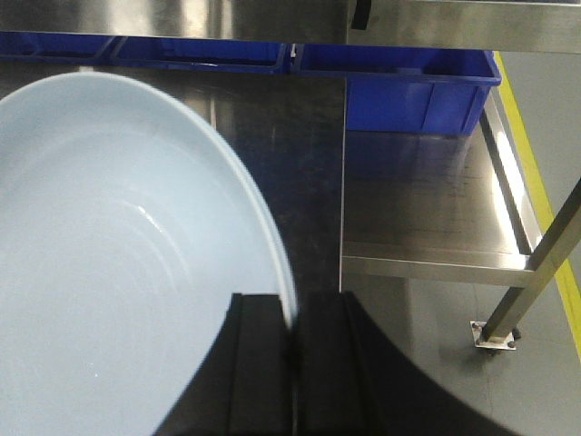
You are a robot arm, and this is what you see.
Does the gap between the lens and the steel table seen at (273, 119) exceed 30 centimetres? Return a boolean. True
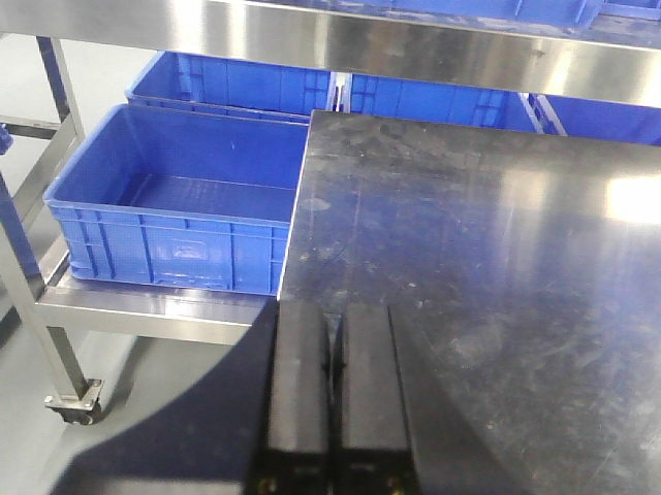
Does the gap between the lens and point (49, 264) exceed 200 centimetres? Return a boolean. False
